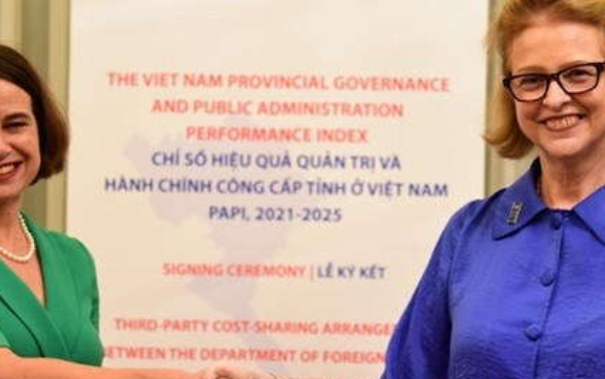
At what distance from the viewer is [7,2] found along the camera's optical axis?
375 centimetres

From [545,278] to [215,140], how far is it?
5.08ft

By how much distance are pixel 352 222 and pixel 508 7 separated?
4.40 ft

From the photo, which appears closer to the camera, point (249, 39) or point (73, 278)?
point (73, 278)

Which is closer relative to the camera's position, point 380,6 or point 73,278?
point 73,278

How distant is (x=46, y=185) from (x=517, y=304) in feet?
6.96

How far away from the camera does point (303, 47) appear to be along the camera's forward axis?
3467 millimetres

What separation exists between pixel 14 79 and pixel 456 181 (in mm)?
1551

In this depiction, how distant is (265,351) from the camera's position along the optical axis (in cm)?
344

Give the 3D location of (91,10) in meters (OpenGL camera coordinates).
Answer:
(-0.65, 0.55, -3.46)

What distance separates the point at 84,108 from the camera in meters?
3.44

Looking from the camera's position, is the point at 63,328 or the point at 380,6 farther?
the point at 380,6

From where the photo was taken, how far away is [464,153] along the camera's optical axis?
3.44m

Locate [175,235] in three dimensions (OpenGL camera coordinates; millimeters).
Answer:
(-390, -142, -3445)

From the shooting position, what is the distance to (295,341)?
3441 millimetres

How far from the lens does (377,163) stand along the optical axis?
11.3 feet

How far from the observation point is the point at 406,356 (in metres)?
2.42

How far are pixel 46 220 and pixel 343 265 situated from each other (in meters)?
1.07

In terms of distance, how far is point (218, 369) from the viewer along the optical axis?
8.46 ft

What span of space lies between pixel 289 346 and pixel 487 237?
1.28m

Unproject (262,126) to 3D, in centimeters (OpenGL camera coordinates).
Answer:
(-12, 19, -345)
